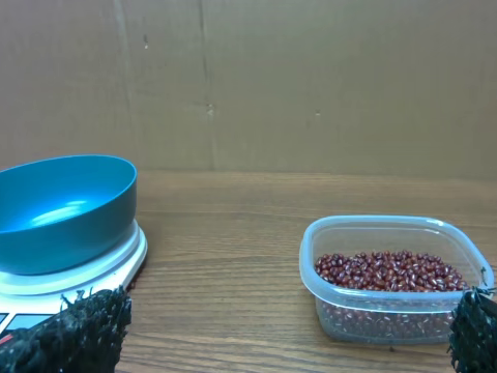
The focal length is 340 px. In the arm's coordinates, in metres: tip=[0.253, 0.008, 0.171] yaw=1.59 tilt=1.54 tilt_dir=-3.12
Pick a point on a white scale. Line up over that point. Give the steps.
White scale: at (12, 300)
Going straight down, the gripper lands: below the image
Offset right in the image: about -0.259 m
Offset up in the image: about 0.156 m
Image right, in the arm's axes = (cos(yaw), sin(yaw)) = (cos(1.59), sin(1.59)) = (-0.019, 1.000)
Image up, in the arm's axes = (-sin(yaw), cos(yaw)) = (-1.000, -0.019)
Move = offset right * image right + offset up * image up = -0.259 * (-0.019, 1.000) + 0.156 * (-1.000, -0.019) = (-0.151, -0.262) m
Goal = tip + move = (0.253, 0.008) + (-0.151, -0.262) = (0.102, -0.254) m
Length of the move = sqrt((-0.151)^2 + (-0.262)^2) = 0.302 m
Lined up before the move (within 0.02 m)? 0.302 >= 0.02, so no
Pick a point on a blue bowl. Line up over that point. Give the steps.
Blue bowl: at (52, 207)
Going straight down, the gripper lands: below the image
Offset right in the image: about -0.295 m
Offset up in the image: about 0.278 m
Image right, in the arm's axes = (cos(yaw), sin(yaw)) = (cos(1.59), sin(1.59)) = (-0.019, 1.000)
Image up, in the arm's axes = (-sin(yaw), cos(yaw)) = (-1.000, -0.019)
Move = offset right * image right + offset up * image up = -0.295 * (-0.019, 1.000) + 0.278 * (-1.000, -0.019) = (-0.272, -0.300) m
Goal = tip + move = (0.253, 0.008) + (-0.272, -0.300) = (-0.019, -0.292) m
Length of the move = sqrt((-0.272)^2 + (-0.300)^2) = 0.405 m
Lined up before the move (within 0.02 m)? 0.405 >= 0.02, so no
